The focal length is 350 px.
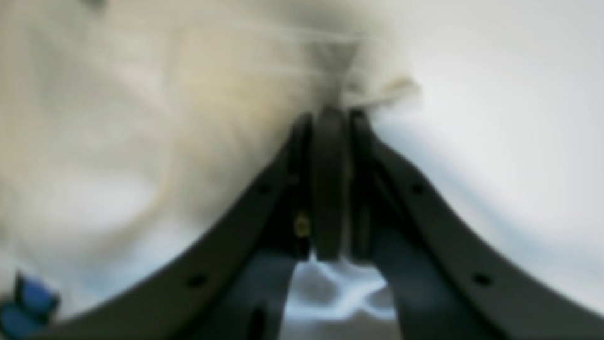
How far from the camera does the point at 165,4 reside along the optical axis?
12.8 cm

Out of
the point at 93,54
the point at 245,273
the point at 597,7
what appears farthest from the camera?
the point at 93,54

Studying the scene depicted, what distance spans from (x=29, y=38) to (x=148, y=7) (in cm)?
4.6

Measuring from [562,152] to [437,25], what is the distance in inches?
2.27

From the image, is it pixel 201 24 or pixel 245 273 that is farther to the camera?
pixel 201 24

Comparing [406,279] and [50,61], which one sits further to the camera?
[50,61]

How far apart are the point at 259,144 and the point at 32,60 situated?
0.090 meters

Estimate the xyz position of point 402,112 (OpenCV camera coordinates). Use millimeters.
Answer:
(34, -19, 112)

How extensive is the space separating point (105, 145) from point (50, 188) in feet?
0.088

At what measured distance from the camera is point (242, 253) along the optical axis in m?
0.067

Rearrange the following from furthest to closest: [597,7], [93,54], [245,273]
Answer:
[93,54] → [597,7] → [245,273]

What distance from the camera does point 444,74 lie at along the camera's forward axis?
108 mm

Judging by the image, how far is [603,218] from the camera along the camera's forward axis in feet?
0.332

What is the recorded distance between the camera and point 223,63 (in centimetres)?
12.6

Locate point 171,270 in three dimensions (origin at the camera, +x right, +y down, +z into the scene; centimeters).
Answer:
(-2.2, 1.7, 6.4)

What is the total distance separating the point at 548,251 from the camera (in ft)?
0.346

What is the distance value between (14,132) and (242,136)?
0.086 metres

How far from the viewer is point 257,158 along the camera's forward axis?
124 millimetres

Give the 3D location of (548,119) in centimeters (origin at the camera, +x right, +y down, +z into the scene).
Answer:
(7.9, -1.6, 10.2)

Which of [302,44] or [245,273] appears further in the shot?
[302,44]

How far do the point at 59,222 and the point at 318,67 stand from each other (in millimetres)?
112

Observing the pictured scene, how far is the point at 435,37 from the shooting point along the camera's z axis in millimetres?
108

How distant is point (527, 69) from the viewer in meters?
0.102
